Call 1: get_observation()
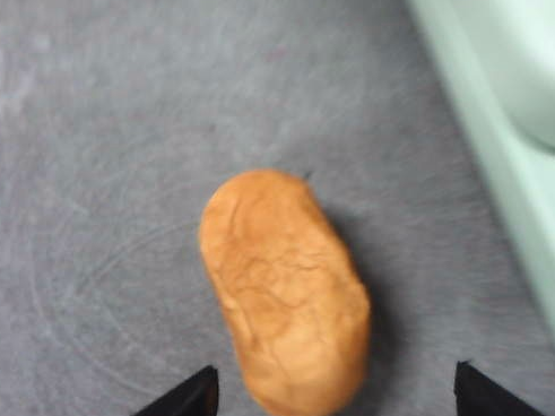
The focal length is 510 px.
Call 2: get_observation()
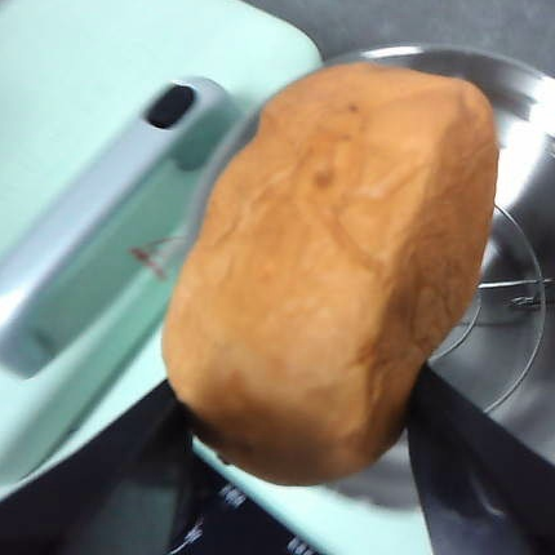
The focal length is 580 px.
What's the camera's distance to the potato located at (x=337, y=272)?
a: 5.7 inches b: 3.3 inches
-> b
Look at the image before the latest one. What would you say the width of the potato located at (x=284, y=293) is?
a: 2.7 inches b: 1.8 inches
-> b
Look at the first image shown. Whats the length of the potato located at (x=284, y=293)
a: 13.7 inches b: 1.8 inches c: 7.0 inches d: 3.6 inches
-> d
